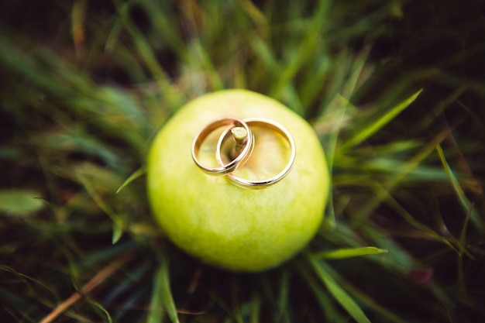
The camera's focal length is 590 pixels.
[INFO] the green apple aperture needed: 5 centimeters
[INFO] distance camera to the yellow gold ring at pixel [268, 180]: 16 centimeters
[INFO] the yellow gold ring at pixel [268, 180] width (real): 2 centimeters
